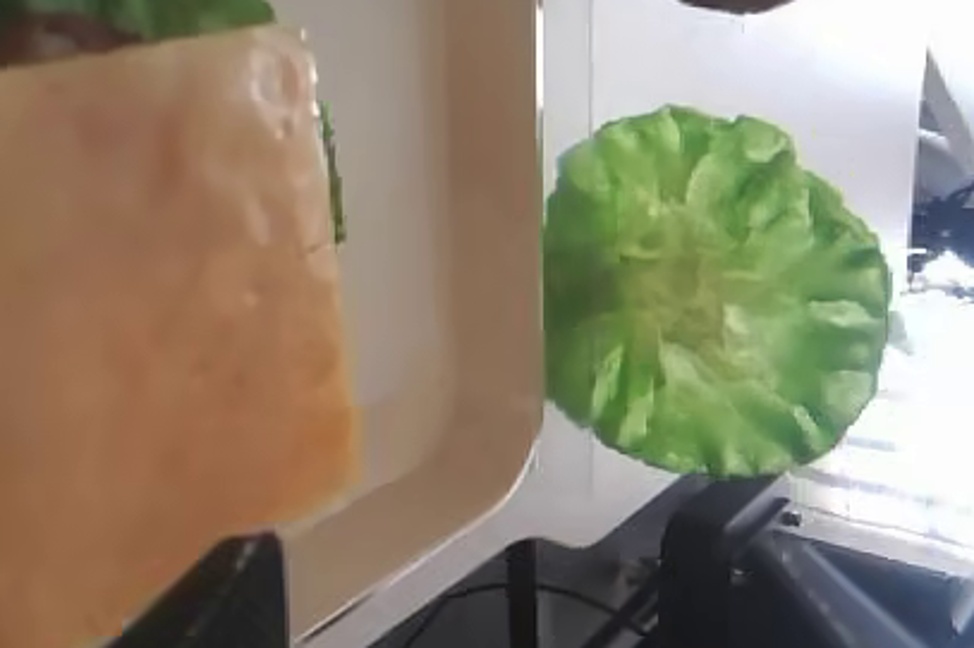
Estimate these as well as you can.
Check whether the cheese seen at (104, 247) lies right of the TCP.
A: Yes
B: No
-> B: No
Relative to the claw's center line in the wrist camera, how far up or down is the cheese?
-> Up: 1.9 centimetres.
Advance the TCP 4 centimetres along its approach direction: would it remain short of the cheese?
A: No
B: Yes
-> B: Yes
